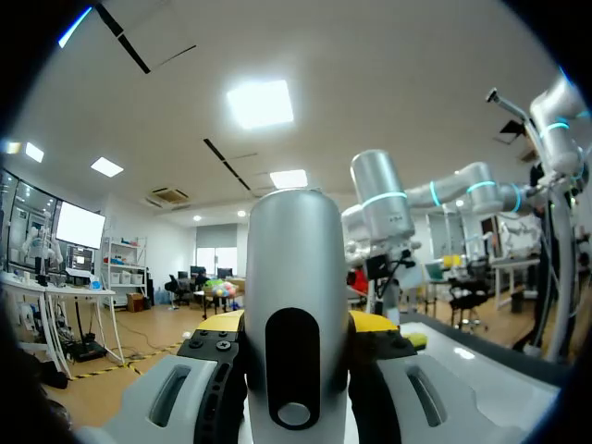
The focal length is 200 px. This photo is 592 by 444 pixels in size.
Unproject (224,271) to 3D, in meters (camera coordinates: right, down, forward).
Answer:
(-2.148, 1.199, 5.136)

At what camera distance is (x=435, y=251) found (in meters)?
4.73

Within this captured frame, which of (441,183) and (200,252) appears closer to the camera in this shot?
(441,183)

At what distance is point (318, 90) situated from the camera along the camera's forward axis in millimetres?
1604

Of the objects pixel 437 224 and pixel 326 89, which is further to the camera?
pixel 437 224

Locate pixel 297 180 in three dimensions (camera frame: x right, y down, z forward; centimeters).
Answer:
(-6.2, -89.4, 357.3)

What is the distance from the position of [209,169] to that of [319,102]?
207.2cm

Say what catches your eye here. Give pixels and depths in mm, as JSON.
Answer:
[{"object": "probe", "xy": [296, 296], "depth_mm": 77}]

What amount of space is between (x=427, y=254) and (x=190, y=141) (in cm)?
612.2

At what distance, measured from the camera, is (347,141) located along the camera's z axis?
2453 mm

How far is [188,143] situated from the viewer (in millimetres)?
2146

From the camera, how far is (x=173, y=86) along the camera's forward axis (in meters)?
1.22

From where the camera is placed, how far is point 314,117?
2.01 metres

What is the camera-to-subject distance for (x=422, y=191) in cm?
65.2

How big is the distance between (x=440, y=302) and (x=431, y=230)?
8.758 ft

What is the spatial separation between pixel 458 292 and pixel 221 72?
358.7cm

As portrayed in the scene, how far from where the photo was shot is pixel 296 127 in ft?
7.10

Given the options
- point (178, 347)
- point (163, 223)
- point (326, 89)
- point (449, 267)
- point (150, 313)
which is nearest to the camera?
point (326, 89)
